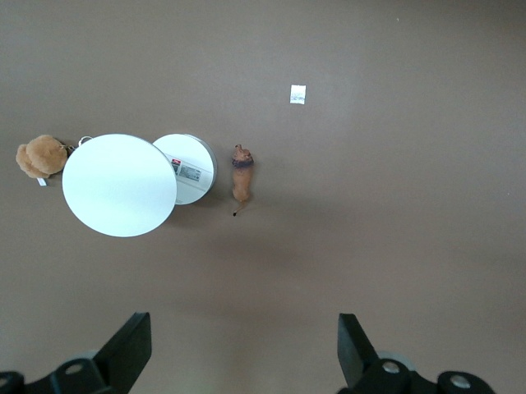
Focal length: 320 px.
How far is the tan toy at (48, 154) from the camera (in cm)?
50.6
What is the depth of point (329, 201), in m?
0.567
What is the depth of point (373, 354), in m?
0.116
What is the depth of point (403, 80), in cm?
52.3
